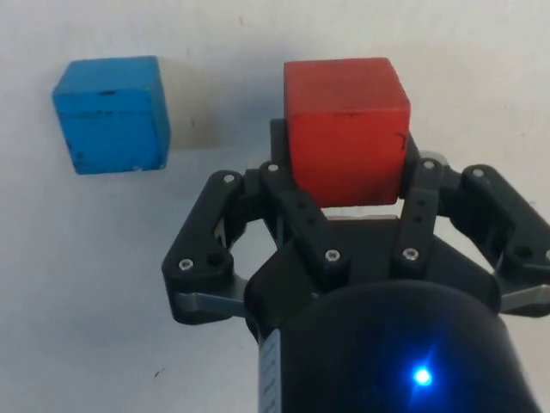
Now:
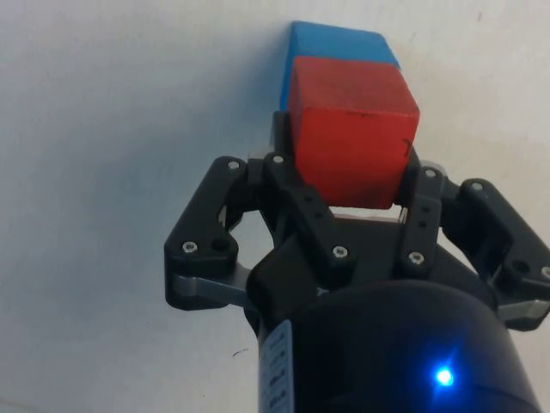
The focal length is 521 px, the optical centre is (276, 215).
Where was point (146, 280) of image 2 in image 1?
[42, 320]
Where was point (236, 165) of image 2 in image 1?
moved
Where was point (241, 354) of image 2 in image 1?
[161, 373]
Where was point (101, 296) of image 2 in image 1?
[9, 341]
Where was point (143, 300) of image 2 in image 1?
[48, 339]
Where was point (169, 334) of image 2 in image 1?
[86, 366]
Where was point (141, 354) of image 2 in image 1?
[68, 390]
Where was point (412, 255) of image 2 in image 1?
moved
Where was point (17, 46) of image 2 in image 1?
out of view
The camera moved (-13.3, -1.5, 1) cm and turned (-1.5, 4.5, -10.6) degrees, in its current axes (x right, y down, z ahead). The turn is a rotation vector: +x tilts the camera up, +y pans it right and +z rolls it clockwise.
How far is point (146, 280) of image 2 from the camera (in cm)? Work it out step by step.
Same point in image 1: (42, 320)
Lens distortion: small
Without the rotation = (42, 320) rotated by (1.5, -4.5, 10.6) degrees = (-23, 260)
Shift in x = -23 − 146 = -169 px
Pixels from centre = -23 − 276 = -299 px
Depth = (focal length × move right − pixels from centre × move ahead) ÷ shift = (521 × (-13.3) − (-299) × 1) ÷ (-169) = (-6929.3 − (-299)) ÷ (-169) = -6630.3 ÷ (-169) = 39.2 cm
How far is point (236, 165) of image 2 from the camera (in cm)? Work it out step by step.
Same point in image 1: it moved, so can't triangulate
Estimated depth ≈ 18.8 cm
